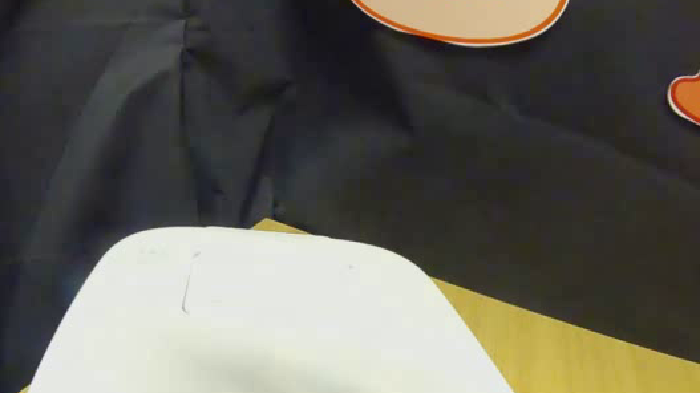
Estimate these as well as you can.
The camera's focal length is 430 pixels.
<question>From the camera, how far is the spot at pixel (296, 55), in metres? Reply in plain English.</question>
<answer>Measured from the camera, the spot at pixel (296, 55) is 0.603 m away.</answer>
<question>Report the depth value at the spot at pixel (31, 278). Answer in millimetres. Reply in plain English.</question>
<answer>Measured from the camera, the spot at pixel (31, 278) is 509 mm away.</answer>
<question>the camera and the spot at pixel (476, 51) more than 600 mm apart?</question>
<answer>No</answer>
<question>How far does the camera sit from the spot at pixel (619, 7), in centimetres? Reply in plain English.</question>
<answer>The spot at pixel (619, 7) sits 34.8 cm from the camera.</answer>
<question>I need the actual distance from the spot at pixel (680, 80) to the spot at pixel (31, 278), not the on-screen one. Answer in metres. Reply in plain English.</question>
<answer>distance from the spot at pixel (680, 80) to the spot at pixel (31, 278) is roughly 0.911 m</answer>
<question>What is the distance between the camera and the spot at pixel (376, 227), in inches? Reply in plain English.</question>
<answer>From the lens, the spot at pixel (376, 227) is about 24.9 in away.</answer>
